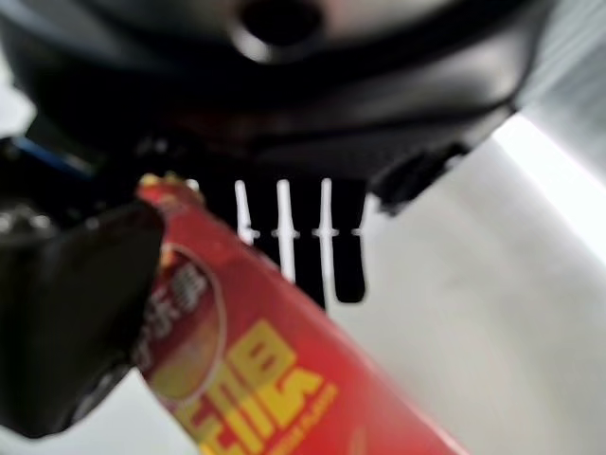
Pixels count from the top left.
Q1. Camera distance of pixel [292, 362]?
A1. About 0.076 m from the camera.

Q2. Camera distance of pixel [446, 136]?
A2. About 0.070 m from the camera.

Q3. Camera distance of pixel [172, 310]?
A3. About 0.077 m from the camera.

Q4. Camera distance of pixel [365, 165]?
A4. About 0.078 m from the camera.

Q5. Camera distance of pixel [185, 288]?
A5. About 0.081 m from the camera.

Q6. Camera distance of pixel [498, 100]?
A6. About 0.061 m from the camera.

